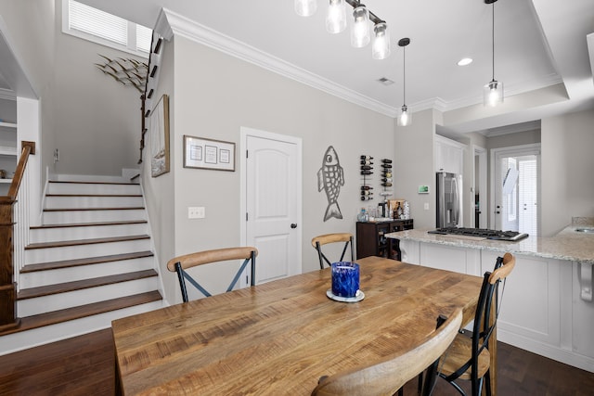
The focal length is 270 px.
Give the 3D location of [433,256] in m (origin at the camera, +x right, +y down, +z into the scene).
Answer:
(1.31, 0.56, 2.62)

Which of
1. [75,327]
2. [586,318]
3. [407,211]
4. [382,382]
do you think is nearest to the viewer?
[382,382]

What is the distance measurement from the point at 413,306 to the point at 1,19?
10.5 feet

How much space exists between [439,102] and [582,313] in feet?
11.1

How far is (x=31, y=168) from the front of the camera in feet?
9.71

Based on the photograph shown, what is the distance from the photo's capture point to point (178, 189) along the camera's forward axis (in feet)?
8.16

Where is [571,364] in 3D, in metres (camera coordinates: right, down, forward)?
(1.94, 1.18, 1.94)

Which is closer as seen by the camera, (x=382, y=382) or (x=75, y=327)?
(x=382, y=382)

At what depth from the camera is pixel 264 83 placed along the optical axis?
10.2 feet

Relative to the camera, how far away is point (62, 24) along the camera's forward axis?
4.86m

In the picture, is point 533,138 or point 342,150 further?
point 533,138

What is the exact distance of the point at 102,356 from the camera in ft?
6.90

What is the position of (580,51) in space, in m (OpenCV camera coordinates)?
(2.42, -1.25, 2.34)

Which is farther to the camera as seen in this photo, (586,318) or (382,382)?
(586,318)

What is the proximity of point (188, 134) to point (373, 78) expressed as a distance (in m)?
2.48

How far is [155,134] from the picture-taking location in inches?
125

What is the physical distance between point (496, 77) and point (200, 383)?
444cm

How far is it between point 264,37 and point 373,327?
9.12 ft

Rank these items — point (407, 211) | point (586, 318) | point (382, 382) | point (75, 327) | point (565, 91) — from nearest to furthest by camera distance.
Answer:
point (382, 382) → point (586, 318) → point (75, 327) → point (565, 91) → point (407, 211)

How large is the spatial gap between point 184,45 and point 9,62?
144 centimetres

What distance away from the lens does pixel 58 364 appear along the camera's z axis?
6.56 ft

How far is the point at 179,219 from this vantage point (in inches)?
97.5

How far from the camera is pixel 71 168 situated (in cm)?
499
